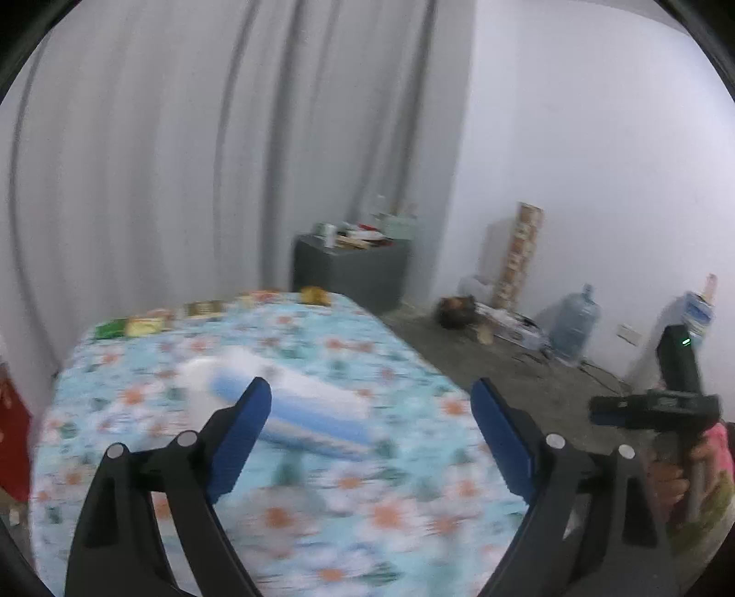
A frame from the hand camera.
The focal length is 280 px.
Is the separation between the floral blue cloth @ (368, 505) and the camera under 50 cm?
yes
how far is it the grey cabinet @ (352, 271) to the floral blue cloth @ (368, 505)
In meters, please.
Around 1.156 m.
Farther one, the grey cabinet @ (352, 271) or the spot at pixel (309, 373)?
The farther one is the grey cabinet @ (352, 271).
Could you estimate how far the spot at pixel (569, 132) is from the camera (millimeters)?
It's about 1187 mm away.
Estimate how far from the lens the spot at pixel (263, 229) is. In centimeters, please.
119.6 cm from the camera.
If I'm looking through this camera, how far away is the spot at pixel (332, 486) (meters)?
It's about 0.222 m away.
